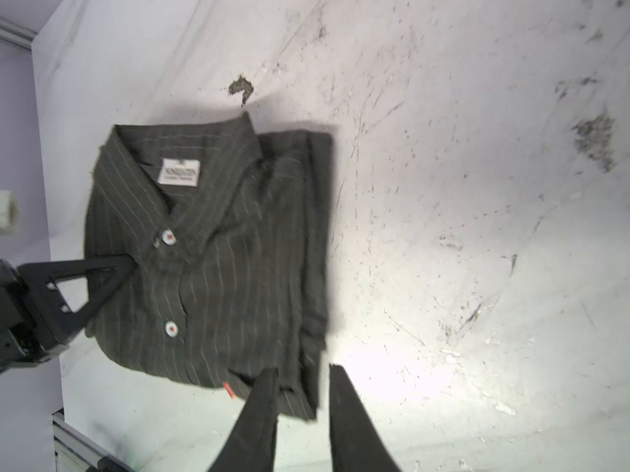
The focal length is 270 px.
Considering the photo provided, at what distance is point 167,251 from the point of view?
24.8 cm

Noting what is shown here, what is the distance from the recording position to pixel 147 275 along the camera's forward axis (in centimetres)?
25.8

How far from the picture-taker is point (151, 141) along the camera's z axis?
25.0cm

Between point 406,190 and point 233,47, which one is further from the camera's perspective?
point 233,47

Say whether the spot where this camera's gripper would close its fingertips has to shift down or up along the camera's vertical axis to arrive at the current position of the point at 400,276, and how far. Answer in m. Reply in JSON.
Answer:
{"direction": "up", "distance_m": 0.021}

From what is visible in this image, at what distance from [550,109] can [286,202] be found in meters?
0.167

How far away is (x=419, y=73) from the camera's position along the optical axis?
17.9cm

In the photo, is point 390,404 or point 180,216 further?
point 180,216

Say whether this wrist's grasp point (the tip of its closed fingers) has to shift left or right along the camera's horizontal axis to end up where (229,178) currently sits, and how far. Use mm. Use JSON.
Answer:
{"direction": "left", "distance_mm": 66}

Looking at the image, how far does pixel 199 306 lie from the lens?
0.245 meters

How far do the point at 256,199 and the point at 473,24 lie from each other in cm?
17.8

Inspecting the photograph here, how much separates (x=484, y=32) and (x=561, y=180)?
9.3cm

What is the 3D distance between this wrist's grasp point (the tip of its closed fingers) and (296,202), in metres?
0.130

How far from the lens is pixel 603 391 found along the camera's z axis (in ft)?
0.493

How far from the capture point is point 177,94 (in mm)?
290

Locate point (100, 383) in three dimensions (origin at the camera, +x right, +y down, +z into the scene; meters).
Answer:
(-0.346, 0.223, 0.413)

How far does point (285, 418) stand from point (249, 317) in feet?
0.321

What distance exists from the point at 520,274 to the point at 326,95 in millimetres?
174

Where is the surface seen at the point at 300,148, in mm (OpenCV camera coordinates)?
(-13, -66, 210)

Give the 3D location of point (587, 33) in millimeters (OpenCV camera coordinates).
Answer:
(141, -98, 143)

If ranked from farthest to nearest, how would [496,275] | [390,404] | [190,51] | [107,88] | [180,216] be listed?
[107,88] > [190,51] > [180,216] > [390,404] > [496,275]

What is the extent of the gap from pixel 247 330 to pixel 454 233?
0.174 meters

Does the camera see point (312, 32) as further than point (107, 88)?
No

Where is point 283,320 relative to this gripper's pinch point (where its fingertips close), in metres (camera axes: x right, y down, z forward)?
(-0.020, 0.015, 0.117)

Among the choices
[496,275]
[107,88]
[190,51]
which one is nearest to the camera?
[496,275]

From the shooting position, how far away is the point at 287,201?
0.207 m

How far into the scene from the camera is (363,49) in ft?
0.639
